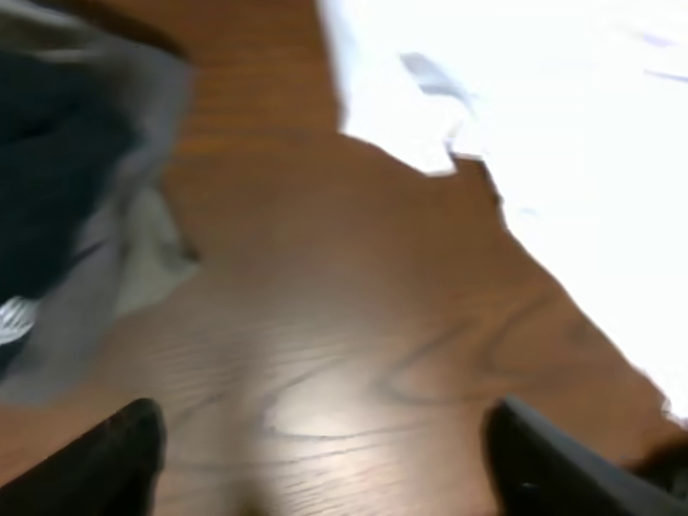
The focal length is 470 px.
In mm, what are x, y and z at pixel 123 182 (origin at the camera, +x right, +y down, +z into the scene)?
(-146, -50, 302)

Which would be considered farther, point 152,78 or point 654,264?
point 654,264

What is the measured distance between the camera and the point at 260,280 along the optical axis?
36.9 cm

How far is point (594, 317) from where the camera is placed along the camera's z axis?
1.456 feet

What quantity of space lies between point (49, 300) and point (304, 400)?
21.2 cm

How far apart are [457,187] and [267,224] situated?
16.2cm

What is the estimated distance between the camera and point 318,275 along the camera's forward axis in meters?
0.379

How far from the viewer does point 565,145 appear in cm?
41.3

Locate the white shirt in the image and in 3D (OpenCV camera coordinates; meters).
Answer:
(609, 171), at (0.239, -0.078, 0.427)

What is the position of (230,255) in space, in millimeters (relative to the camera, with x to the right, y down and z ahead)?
(-89, -2, 361)

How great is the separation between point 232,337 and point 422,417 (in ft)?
0.602

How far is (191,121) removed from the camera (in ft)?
1.119

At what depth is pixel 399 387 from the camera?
1.342 ft

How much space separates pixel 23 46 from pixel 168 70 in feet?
0.276

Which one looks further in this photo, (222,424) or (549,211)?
(549,211)

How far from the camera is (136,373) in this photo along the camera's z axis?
35.6 cm

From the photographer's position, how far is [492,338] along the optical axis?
0.423 meters

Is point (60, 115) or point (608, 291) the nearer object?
point (60, 115)
